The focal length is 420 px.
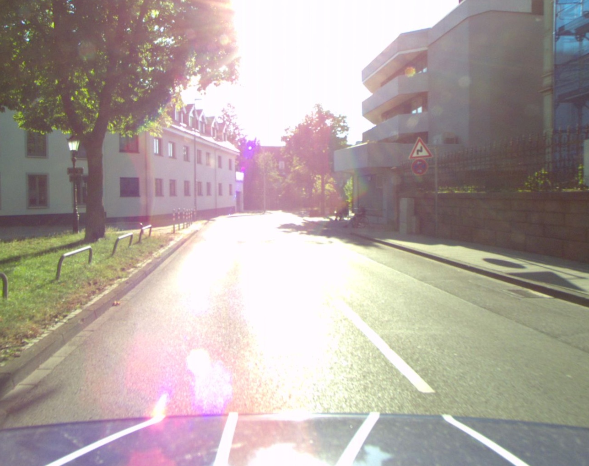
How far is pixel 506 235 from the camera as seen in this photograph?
12.2 m

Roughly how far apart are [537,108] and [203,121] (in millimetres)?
26402

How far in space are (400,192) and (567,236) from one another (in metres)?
9.46

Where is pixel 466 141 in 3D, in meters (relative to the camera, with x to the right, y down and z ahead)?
(9.57, -5.37, 25.57)

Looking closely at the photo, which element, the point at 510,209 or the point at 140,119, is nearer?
the point at 510,209

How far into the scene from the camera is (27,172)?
21043mm

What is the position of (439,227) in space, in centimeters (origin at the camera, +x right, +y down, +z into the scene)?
(496, -25, 1584)

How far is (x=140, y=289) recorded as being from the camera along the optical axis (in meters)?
7.63

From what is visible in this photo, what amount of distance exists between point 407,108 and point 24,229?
2778 centimetres

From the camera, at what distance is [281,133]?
39.0m

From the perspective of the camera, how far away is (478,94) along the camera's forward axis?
24.8 meters

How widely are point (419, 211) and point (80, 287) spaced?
45.5ft

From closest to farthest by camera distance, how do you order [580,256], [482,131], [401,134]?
[580,256]
[482,131]
[401,134]

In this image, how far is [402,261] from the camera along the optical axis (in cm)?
1125

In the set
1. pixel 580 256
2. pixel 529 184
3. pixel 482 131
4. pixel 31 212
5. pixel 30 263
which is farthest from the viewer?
pixel 482 131

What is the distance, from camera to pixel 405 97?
31.9 m

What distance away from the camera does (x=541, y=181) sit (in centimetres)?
1107

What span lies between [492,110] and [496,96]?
82 cm

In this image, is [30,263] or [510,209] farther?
[510,209]

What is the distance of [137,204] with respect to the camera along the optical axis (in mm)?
25960

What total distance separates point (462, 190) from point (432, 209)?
6.04 feet

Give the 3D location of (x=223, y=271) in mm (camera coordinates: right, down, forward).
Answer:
(-1738, 879, 9543)

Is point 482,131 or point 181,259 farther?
point 482,131
